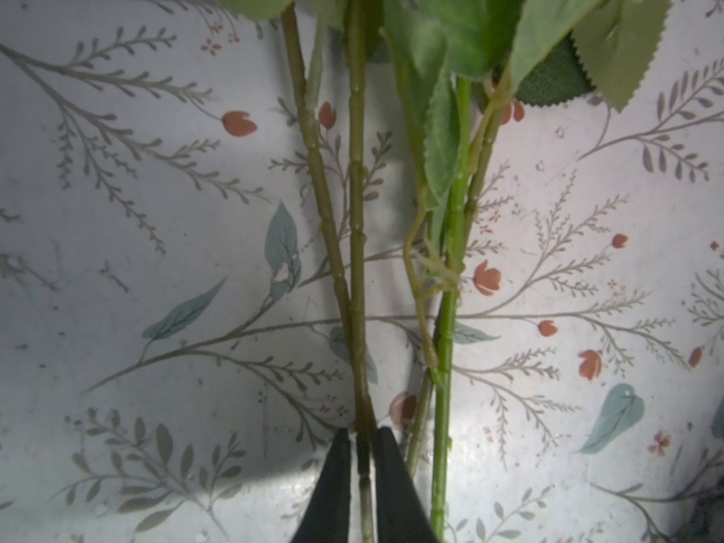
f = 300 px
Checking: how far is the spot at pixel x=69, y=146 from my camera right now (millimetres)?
The spot at pixel x=69, y=146 has a depth from the camera of 88 mm.
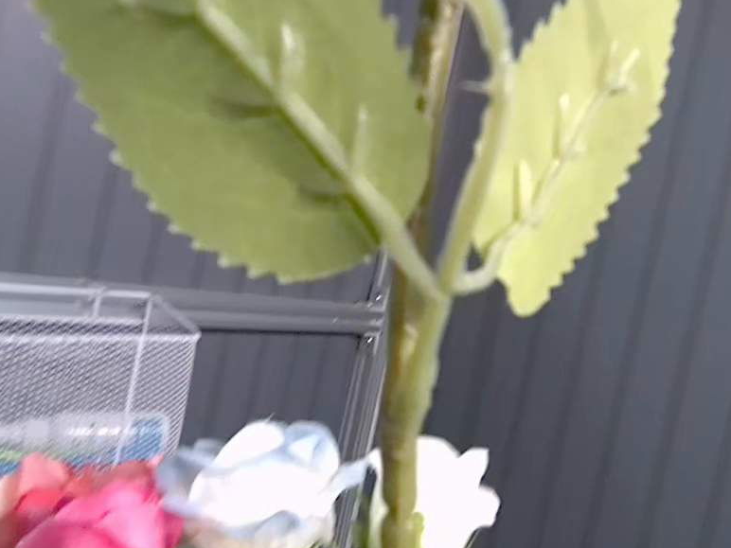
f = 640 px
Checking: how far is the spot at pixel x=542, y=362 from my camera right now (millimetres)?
The spot at pixel x=542, y=362 has a depth from the camera of 769 mm.
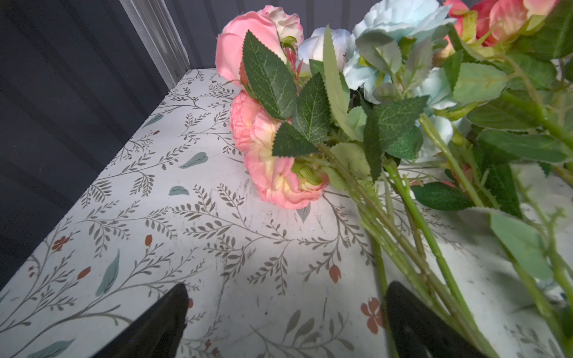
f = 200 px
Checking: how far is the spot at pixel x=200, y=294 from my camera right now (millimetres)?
The spot at pixel x=200, y=294 has a depth from the camera of 142 mm.
